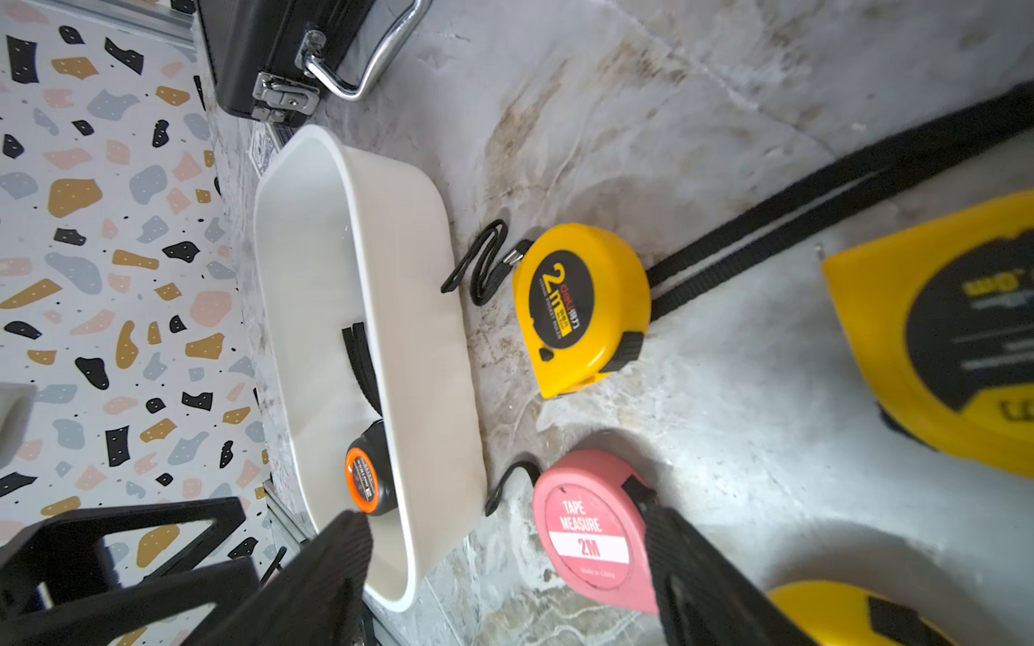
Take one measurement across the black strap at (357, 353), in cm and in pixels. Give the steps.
Actual size ≈ 6.3 cm
Opposite edges: (352, 326), (369, 403)
Size in the image = √((369 − 352)² + (403 − 326)²) = 79 px
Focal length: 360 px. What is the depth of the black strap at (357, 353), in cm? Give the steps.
Distance = focal length × actual size ÷ size in the image = 360 × 6.3 ÷ 79 = 28.7 cm
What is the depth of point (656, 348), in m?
0.145
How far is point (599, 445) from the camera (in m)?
0.170
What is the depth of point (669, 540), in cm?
8.8
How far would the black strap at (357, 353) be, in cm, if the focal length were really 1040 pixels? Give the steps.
Distance = focal length × actual size ÷ size in the image = 1040 × 6.3 ÷ 79 = 82.9 cm
